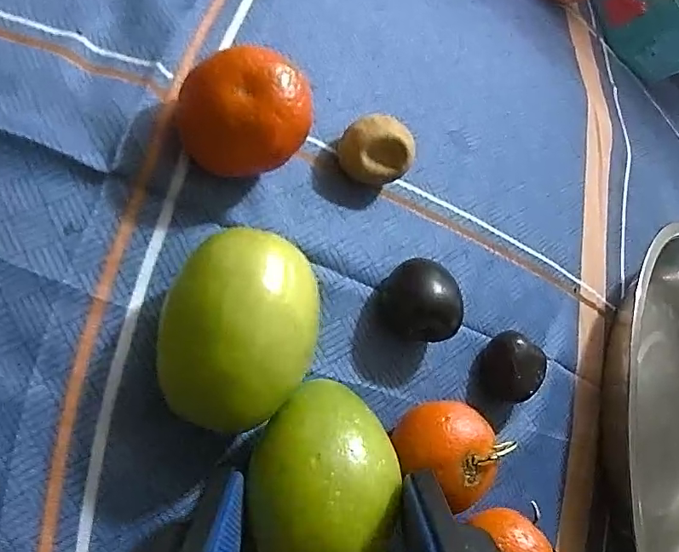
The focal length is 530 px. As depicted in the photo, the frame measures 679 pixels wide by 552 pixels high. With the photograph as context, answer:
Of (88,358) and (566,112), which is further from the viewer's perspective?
(566,112)

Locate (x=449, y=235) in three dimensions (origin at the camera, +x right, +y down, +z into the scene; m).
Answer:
(0.042, -0.016, 0.196)

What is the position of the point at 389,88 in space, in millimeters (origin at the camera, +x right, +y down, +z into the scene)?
(20, -75, 199)

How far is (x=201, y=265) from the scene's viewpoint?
11.7 centimetres

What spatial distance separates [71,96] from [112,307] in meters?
0.065

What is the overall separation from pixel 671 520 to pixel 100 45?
0.380 m

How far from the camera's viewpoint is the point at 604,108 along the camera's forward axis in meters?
0.292

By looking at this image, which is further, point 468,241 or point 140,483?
point 468,241

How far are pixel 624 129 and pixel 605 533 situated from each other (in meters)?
0.248

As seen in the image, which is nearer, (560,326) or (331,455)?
(331,455)

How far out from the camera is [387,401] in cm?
16.4

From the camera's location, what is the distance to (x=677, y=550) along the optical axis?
0.820ft

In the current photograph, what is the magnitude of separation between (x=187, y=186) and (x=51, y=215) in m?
0.040

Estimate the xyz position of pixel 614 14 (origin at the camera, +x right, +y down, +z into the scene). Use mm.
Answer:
(220, -217, 342)

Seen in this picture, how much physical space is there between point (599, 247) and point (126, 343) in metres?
0.233

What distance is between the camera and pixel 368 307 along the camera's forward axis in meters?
0.169

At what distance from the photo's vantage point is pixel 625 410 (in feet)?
0.625

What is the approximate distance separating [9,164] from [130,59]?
52 millimetres

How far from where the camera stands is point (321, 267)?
0.164 meters

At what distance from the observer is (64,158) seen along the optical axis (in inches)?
5.10

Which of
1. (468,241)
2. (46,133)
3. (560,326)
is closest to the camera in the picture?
(46,133)

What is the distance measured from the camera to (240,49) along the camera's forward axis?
0.134m

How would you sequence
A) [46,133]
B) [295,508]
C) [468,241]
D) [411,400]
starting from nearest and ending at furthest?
[295,508], [46,133], [411,400], [468,241]
